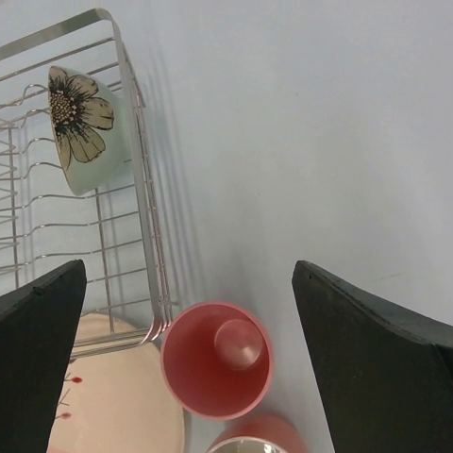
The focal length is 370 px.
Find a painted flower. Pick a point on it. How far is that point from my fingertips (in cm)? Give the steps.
Where the fingertips would meet: at (185, 261), depth ~ 14.9 cm
Painted flower: at (78, 112), depth ~ 30.2 cm
Forward = object depth - fingertip depth = 30.2 - 14.9 = 15.3 cm
Right of the fingertips ~ -8.8 cm
Down from the fingertips ~ -10.4 cm
Distance = sqrt(forward**2 + right**2 + down**2) = sqrt(15.3**2 + (-8.8)**2 + (-10.4)**2) = 20.5 cm
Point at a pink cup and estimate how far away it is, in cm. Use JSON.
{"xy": [217, 356], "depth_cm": 33.7}
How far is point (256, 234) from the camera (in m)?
0.360
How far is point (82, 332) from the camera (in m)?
0.384
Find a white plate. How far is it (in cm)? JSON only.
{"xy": [116, 406], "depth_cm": 35.7}
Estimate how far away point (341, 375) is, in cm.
10.2
